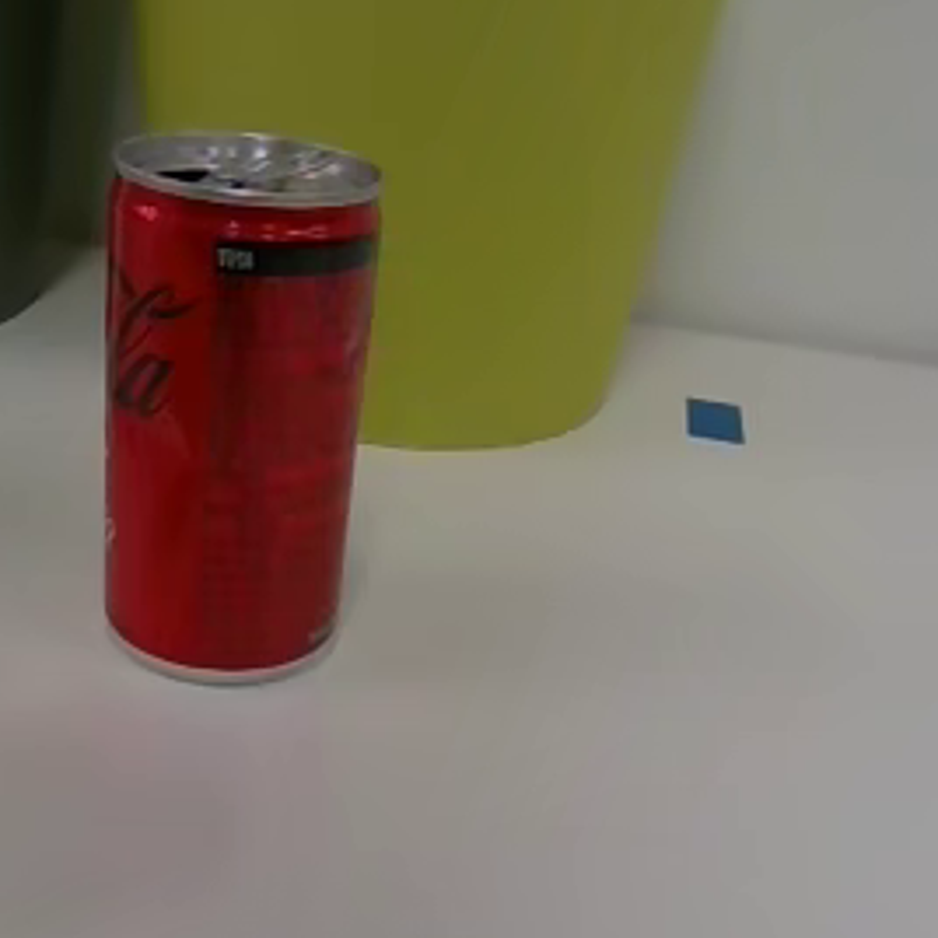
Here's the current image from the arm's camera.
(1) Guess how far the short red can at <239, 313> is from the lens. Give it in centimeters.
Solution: 25.0 cm.
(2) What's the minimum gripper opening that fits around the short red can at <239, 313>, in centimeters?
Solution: 4.9 cm.
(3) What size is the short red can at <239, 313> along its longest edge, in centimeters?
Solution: 11.0 cm.
